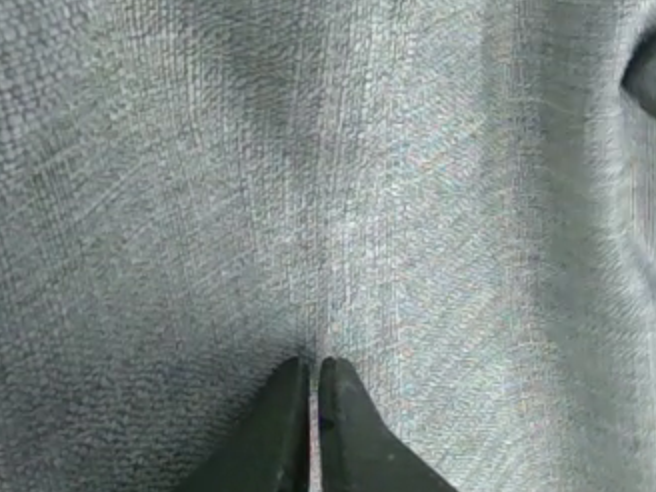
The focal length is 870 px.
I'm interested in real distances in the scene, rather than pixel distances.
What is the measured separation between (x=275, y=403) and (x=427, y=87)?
6.2cm

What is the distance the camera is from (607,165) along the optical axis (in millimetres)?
169

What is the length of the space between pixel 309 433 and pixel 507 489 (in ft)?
0.316

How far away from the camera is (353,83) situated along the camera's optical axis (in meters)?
0.129

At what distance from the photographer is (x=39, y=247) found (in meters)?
0.103

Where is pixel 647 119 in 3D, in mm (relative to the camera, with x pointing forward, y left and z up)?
(176, -65, 26)

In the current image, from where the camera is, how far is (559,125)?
0.555 ft

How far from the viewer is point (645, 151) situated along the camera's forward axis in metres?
0.178

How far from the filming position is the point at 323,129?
13.0 cm

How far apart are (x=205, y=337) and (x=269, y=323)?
1.2cm

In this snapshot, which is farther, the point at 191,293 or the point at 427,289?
the point at 427,289

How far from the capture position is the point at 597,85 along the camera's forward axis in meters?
0.164

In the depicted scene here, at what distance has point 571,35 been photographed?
0.535 ft

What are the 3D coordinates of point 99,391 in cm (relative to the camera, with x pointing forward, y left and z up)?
(11.3, 3.0, -1.9)

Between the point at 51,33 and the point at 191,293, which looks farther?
the point at 191,293

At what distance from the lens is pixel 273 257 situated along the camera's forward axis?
0.433 ft

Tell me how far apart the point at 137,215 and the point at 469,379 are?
89 mm

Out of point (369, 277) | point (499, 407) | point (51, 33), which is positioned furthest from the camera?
point (499, 407)

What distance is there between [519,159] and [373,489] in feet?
0.328

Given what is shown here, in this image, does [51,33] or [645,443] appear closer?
[51,33]

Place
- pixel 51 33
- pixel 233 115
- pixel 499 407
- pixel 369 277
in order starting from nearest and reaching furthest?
1. pixel 51 33
2. pixel 233 115
3. pixel 369 277
4. pixel 499 407

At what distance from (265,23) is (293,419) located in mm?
54

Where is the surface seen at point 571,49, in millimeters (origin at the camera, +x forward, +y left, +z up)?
(164, -46, 37)
